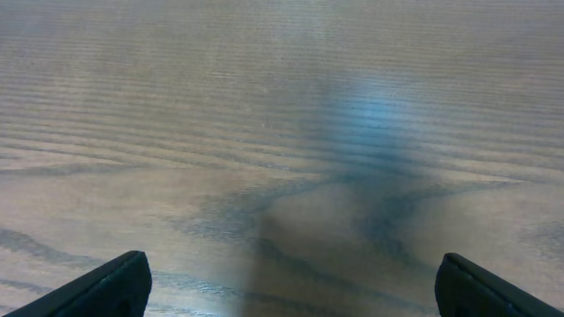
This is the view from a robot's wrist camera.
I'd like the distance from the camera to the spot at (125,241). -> Somewhere near 19.9 centimetres.
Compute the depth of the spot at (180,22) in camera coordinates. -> The depth is 27.4 centimetres.
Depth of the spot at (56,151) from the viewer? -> Around 22.8 centimetres.
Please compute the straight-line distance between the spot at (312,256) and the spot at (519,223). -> Approximately 13.0 centimetres.
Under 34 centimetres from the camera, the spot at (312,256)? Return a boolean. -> True
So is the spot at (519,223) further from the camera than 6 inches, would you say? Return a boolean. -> True
